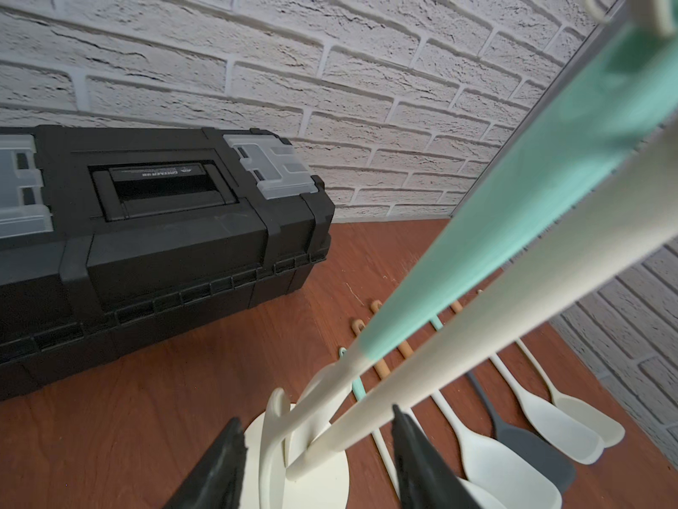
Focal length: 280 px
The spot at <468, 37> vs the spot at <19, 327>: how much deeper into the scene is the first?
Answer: 30.4 centimeters.
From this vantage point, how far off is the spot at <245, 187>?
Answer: 33.0 centimeters.
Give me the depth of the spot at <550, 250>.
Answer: 9.0 centimeters.
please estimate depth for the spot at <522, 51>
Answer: 58.5 centimeters.
